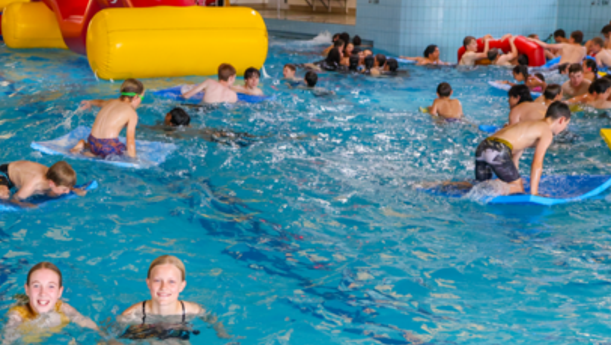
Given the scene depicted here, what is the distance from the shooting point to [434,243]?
5639mm

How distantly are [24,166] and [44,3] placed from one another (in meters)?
10.3

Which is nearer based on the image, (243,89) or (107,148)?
(107,148)

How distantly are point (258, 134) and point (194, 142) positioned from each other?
79 centimetres

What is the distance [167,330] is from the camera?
3.98m

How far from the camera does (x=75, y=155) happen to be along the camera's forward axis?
739cm

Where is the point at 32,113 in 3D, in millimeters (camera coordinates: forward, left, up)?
(9538, 3056, 670)

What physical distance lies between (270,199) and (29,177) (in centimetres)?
180

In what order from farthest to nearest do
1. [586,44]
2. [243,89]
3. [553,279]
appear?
[586,44] > [243,89] > [553,279]

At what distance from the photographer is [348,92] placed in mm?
11497

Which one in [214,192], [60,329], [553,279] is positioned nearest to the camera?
[60,329]

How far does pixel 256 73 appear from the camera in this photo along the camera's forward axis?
35.4 ft

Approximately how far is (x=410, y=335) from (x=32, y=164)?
3304mm

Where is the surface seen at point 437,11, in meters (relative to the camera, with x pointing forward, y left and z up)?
(14.53, -2.01, 2.52)

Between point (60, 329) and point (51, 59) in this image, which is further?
point (51, 59)

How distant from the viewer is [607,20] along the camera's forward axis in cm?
1582

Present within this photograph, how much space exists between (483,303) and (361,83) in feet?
25.5

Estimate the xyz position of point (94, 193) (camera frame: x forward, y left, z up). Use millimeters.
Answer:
(6477, 1599, -155)

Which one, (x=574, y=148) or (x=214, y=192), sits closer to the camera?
(x=214, y=192)

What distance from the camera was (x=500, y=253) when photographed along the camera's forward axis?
5463 millimetres

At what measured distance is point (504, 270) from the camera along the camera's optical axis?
518 centimetres

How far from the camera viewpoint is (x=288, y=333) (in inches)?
168

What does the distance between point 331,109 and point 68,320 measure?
6.66 metres
